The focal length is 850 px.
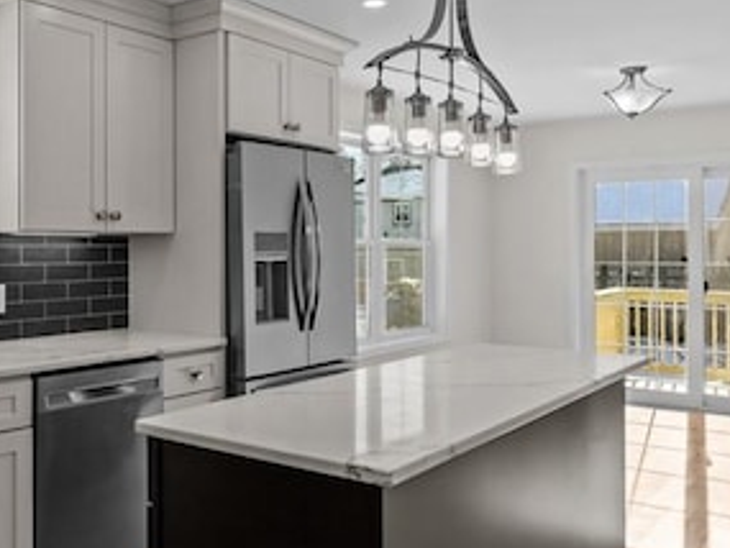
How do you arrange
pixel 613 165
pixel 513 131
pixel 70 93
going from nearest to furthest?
pixel 513 131 → pixel 70 93 → pixel 613 165

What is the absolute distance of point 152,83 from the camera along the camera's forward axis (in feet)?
12.3

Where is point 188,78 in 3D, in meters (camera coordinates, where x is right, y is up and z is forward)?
(-0.83, 0.91, 3.82)

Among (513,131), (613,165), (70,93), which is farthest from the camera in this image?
(613,165)

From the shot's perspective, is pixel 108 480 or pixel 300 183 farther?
pixel 300 183

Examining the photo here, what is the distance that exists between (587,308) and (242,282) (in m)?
4.32

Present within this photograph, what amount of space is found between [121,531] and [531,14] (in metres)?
2.90

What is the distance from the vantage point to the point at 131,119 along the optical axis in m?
3.65

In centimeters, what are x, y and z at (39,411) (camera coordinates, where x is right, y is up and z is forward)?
(-114, -48, 284)

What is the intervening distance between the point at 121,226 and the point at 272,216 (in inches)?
27.8

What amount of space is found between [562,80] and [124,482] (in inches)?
151

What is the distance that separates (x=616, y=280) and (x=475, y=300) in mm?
1131

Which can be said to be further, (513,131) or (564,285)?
(564,285)

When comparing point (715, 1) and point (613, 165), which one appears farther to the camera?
point (613, 165)

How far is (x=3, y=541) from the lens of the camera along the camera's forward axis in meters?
2.73

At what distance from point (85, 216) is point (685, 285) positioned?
16.5 feet

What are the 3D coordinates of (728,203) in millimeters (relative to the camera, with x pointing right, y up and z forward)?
(2675, 536, 6792)

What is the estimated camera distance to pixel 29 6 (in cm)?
316

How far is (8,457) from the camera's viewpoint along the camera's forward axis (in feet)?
8.98

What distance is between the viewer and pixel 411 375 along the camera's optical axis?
263 centimetres

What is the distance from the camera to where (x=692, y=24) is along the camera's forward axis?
4358mm

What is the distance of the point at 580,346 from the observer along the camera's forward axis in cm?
727

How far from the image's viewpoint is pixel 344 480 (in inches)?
66.4
